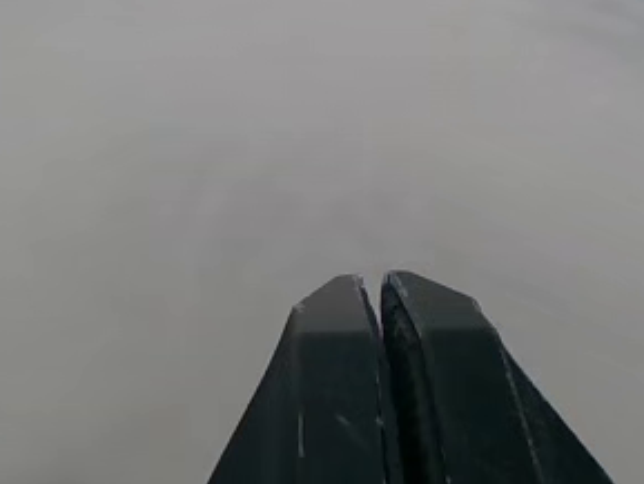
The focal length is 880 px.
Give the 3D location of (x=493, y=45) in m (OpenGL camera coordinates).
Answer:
(0.049, 0.057, -0.255)

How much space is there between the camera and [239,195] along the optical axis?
194mm

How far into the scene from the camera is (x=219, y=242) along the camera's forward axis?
18.2 centimetres

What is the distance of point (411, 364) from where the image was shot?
7.6 cm

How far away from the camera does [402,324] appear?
8.1 centimetres

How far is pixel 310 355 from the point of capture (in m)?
0.077

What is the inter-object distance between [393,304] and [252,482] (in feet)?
0.084

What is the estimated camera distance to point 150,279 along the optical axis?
6.76 inches

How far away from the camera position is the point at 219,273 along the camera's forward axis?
17.5 cm

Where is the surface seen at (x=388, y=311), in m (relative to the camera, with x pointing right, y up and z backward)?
(0.006, -0.007, -0.086)

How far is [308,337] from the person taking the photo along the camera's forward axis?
0.260 feet

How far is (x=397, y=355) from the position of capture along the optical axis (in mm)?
79

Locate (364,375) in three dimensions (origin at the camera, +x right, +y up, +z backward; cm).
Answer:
(0.3, -1.1, -7.4)
